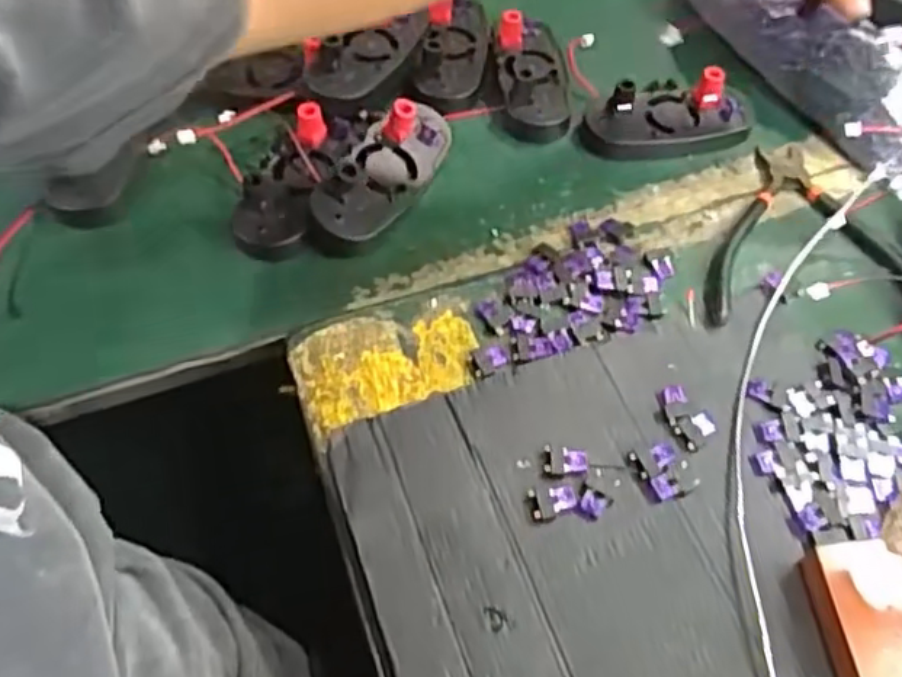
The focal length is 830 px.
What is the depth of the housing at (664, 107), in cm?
54.0
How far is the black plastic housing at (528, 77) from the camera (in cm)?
56.1
